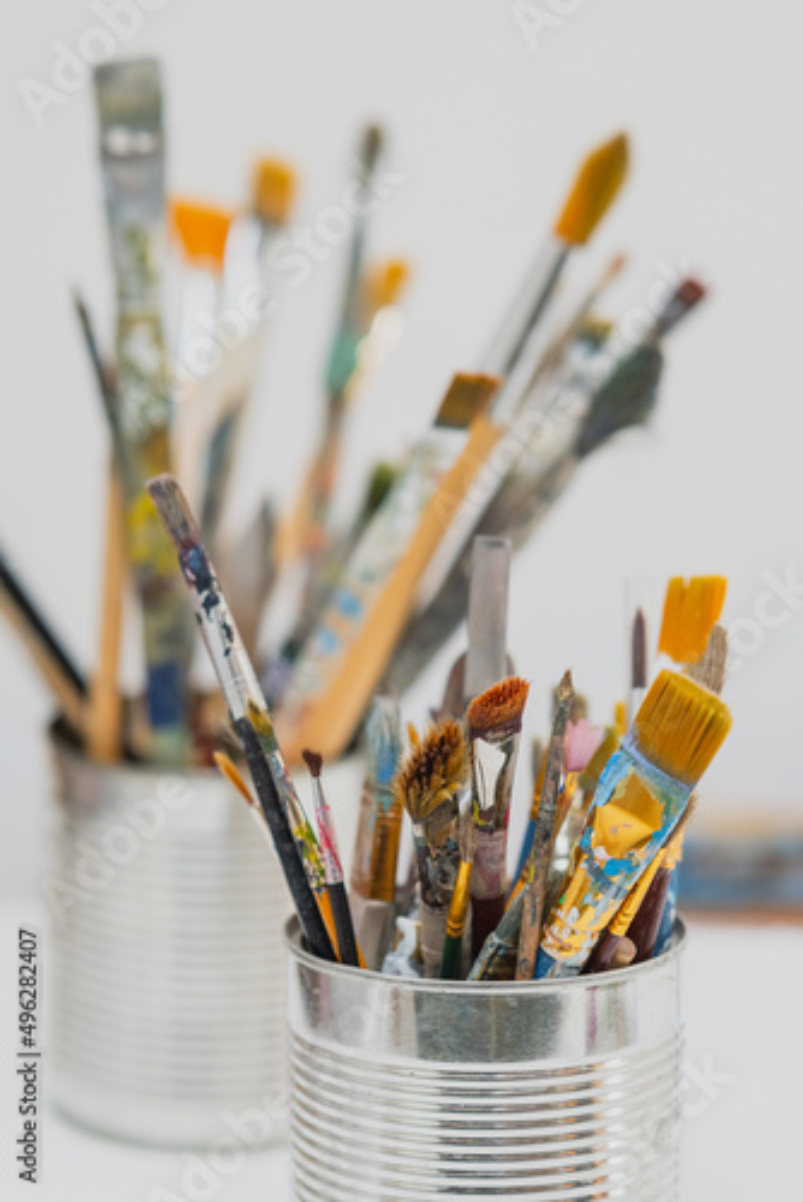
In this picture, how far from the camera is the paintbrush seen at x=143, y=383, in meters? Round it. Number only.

0.72

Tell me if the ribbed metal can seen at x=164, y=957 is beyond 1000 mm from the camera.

no

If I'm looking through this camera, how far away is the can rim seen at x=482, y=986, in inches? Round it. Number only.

22

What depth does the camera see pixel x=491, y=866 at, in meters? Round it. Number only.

0.56

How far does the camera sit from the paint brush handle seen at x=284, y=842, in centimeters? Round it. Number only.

57

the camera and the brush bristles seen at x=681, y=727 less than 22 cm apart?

no

